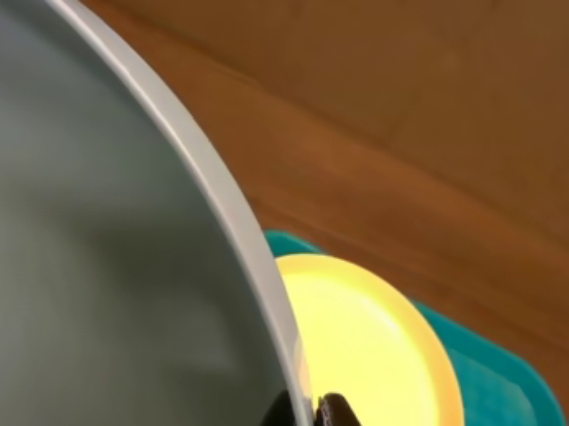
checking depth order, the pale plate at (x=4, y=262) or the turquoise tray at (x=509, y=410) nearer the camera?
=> The pale plate.
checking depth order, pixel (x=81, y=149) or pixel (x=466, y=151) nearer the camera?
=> Pixel (x=81, y=149).
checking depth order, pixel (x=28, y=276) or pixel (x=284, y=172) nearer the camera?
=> Pixel (x=28, y=276).
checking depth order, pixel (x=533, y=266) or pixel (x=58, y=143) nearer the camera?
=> Pixel (x=58, y=143).
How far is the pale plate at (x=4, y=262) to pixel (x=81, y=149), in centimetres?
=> 4.0 centimeters.
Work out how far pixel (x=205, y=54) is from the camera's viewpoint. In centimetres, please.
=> 53.9 centimeters.
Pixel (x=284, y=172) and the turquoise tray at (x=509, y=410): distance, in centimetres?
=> 27.1 centimeters.
